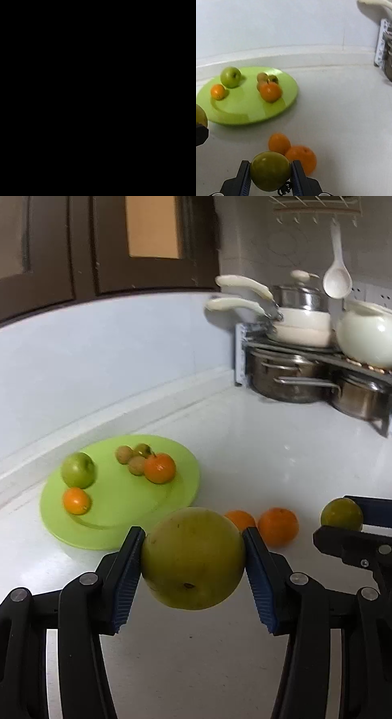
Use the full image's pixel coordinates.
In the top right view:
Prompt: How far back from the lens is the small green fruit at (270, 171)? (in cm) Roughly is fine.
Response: 11 centimeters.

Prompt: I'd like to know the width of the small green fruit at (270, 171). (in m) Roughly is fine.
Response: I'd put it at 0.03 meters.

